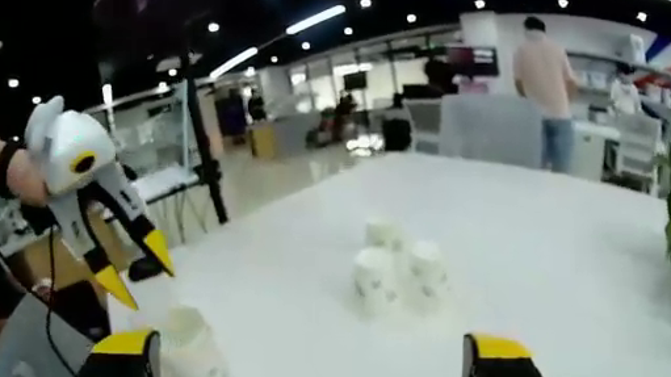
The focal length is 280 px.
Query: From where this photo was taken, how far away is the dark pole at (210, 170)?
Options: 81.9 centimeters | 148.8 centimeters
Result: 81.9 centimeters
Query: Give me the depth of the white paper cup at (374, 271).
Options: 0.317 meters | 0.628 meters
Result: 0.317 meters
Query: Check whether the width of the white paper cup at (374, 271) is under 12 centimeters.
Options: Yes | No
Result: Yes
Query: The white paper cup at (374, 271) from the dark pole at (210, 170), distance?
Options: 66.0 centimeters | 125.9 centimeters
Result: 66.0 centimeters
